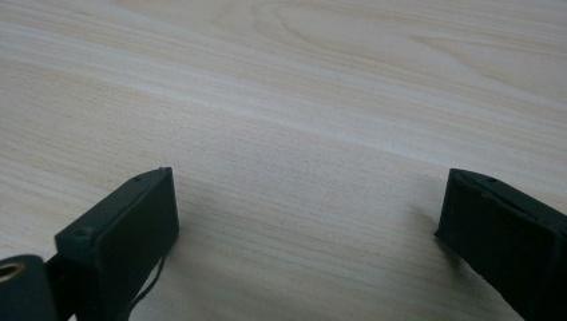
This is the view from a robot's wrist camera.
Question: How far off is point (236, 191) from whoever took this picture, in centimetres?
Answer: 10.5 centimetres

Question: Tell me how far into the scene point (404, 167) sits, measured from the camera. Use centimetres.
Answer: 10.9 centimetres

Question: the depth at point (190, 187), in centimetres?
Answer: 10.5 centimetres

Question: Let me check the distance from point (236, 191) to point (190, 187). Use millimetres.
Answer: 17 millimetres

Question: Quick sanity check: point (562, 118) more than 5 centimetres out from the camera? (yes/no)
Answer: yes

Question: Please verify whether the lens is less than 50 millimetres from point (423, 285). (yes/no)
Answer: no

